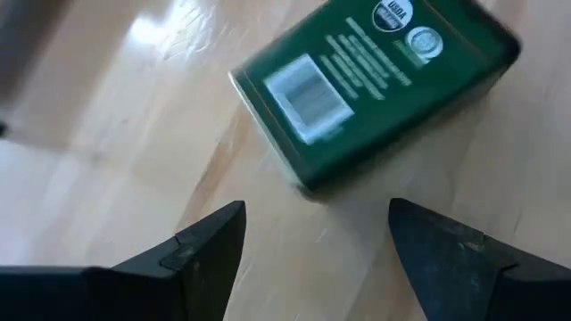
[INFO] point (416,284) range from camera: 3.4 in
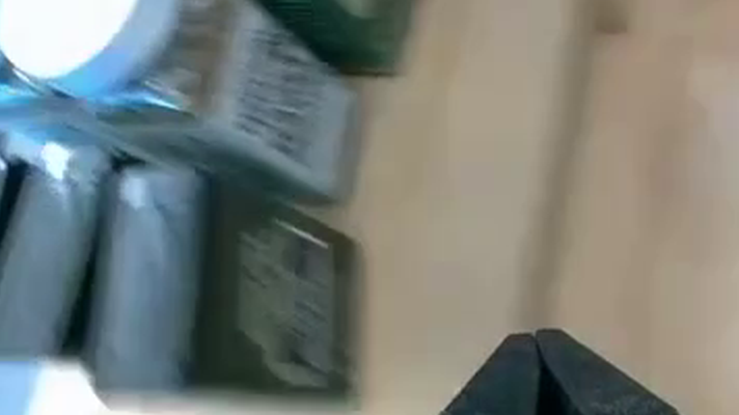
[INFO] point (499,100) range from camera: 9.0 in
